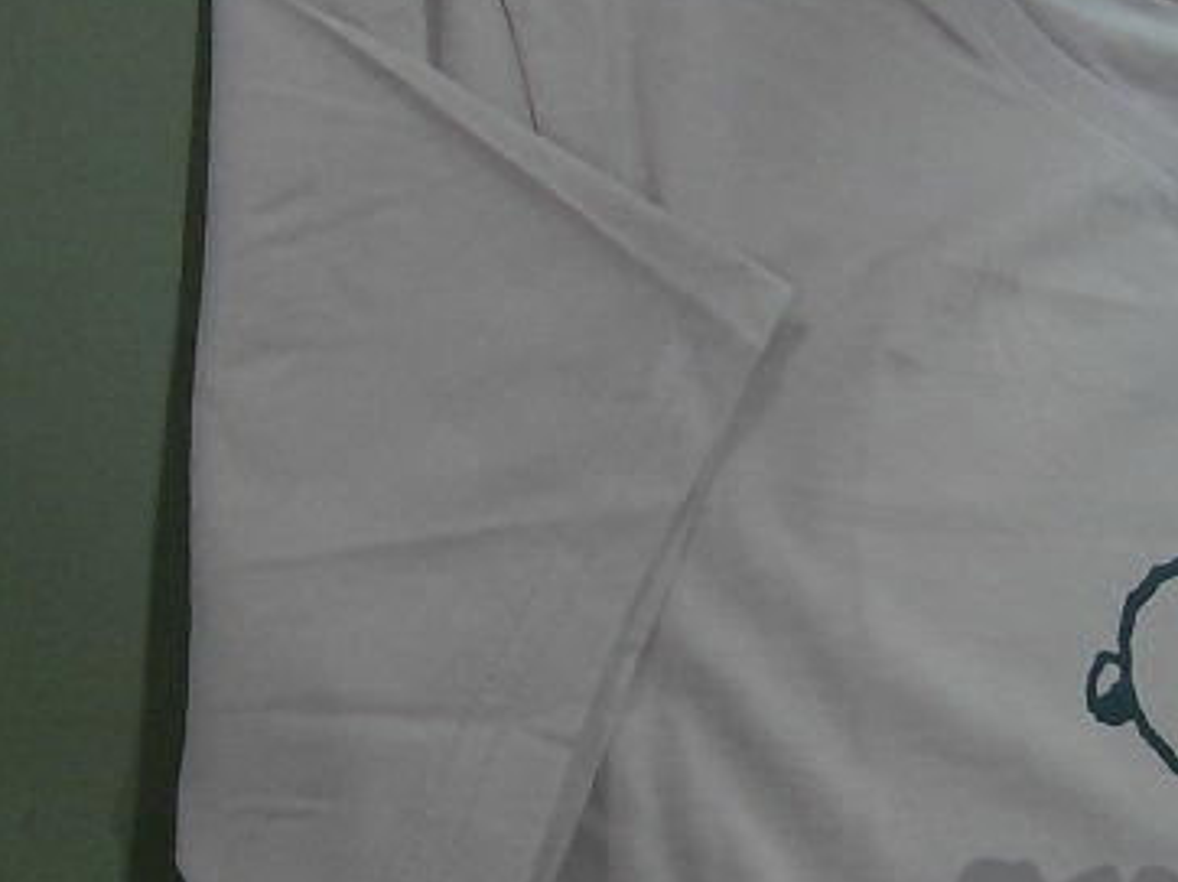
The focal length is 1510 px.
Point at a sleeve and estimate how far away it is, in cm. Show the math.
Location: (470, 372)
Endpoints: (192, 477), (696, 500)
Span in the image = √((696 - 192)² + (500 - 477)²) = 505 px
True span ≈ 9.5 cm
Depth = focal length × true span / span in the image = 1510 × 9.5 / 505 = 28.4 cm
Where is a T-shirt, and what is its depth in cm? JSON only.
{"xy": [977, 473], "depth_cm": 33.4}
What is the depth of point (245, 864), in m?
0.242
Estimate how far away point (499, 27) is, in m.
0.319
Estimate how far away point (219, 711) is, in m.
0.248
